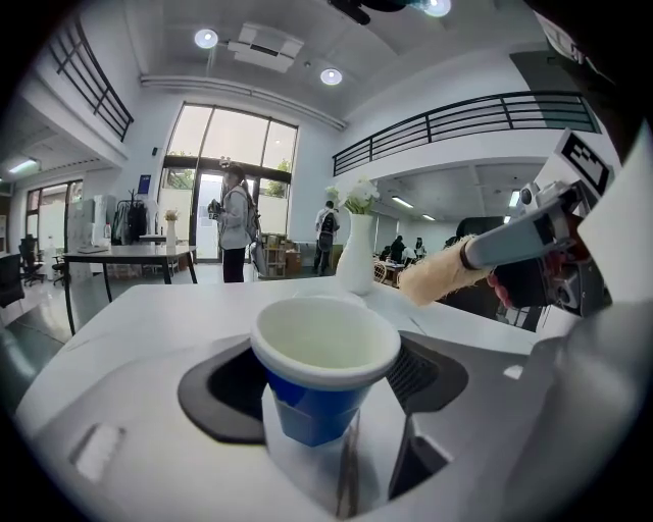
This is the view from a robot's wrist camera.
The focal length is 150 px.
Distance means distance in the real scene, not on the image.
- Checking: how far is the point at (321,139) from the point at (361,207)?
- approx. 528.9 centimeters
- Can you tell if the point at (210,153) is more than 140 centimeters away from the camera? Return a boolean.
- true
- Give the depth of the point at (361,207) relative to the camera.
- approx. 34.9 centimeters
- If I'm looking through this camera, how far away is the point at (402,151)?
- approx. 266.9 centimeters
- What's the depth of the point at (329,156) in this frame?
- approx. 436.0 centimeters
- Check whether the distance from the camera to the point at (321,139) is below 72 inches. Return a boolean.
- false
